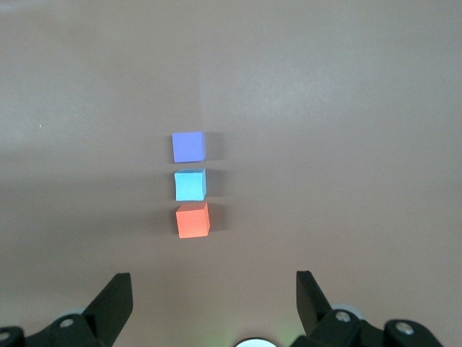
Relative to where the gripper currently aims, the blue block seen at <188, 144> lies seven centimetres left and seven centimetres up.
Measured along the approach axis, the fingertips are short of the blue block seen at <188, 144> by forty-two centimetres.
